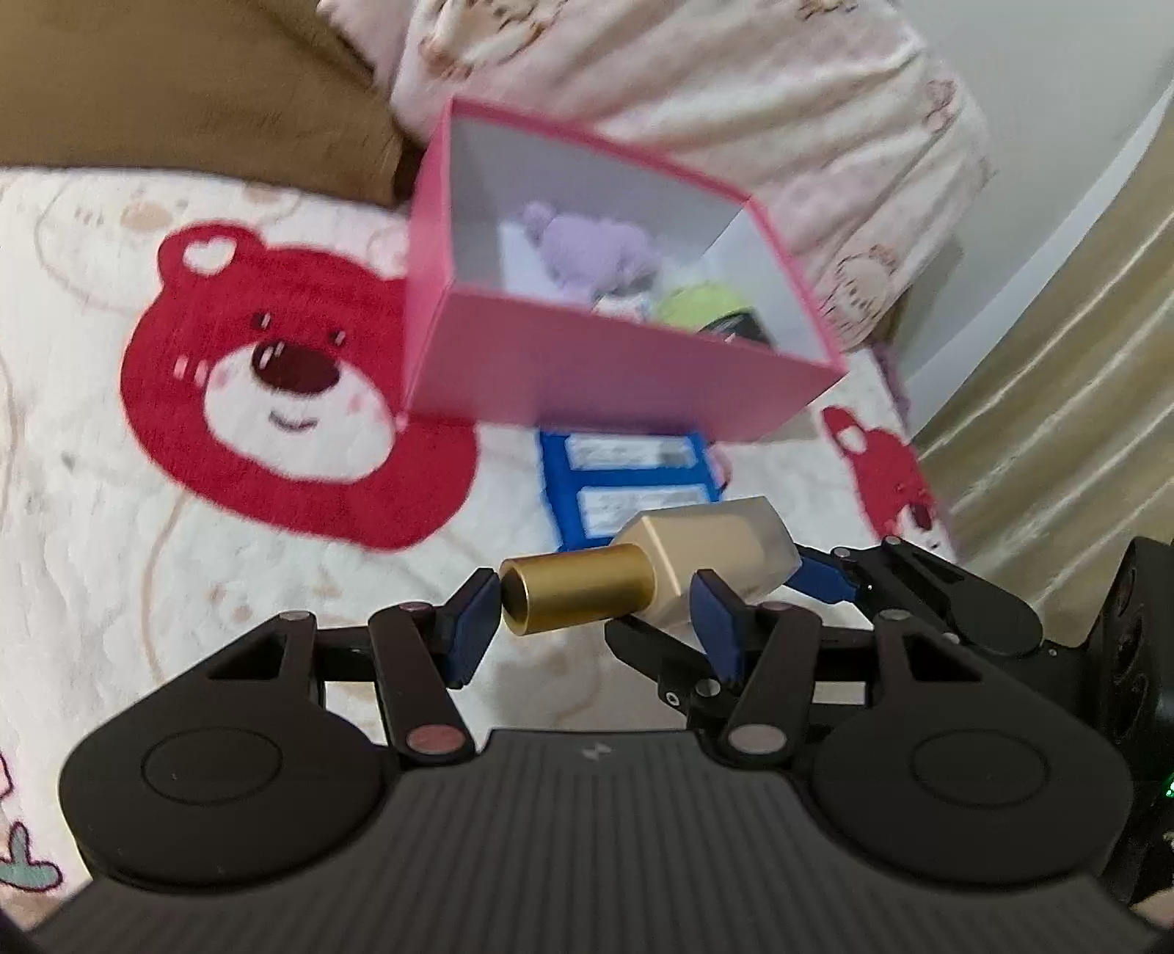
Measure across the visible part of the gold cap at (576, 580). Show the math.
Physical span ≈ 2.2 cm
Endpoints: (573, 551), (582, 623)
Span in pixels = sqrt((582 - 573)^2 + (623 - 551)^2) = 73 px
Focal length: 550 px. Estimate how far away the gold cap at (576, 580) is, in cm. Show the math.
Distance from the camera = focal length * physical span / span in pixels = 550 * 2.2 / 73 = 16.6 cm
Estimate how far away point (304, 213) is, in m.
0.334
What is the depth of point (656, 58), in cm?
35.1
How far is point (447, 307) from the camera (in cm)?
22.8
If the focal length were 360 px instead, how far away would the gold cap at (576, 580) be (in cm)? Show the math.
Distance from the camera = focal length * physical span / span in pixels = 360 * 2.2 / 73 = 10.8 cm
